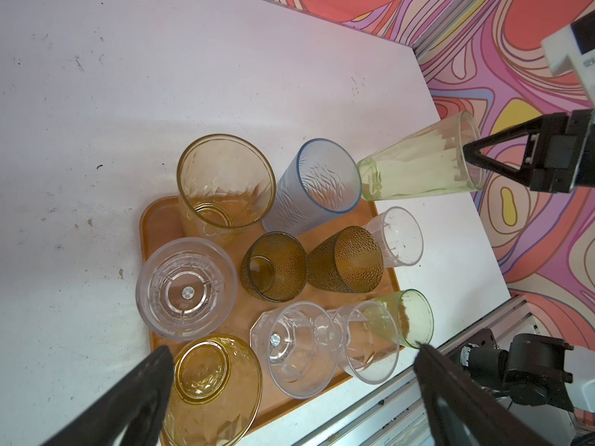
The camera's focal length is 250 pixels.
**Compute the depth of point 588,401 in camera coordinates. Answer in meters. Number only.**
0.334

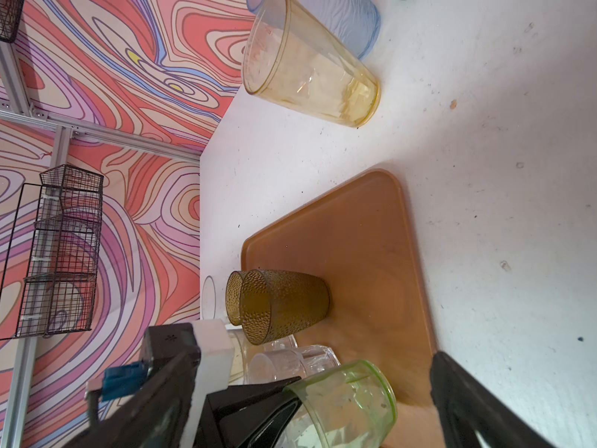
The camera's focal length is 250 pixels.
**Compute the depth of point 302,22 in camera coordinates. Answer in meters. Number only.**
0.203

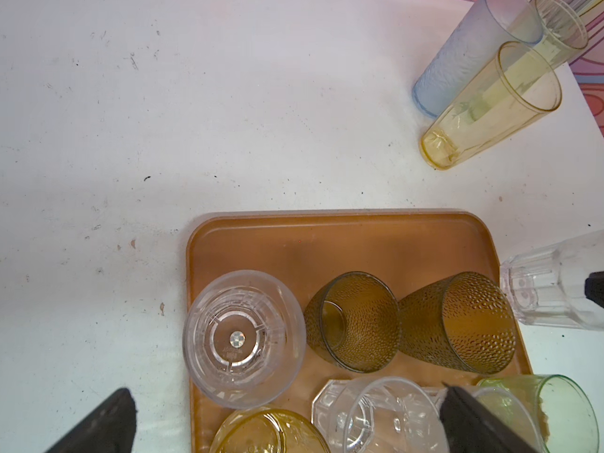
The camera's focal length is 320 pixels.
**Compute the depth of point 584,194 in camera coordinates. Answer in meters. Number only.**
0.542

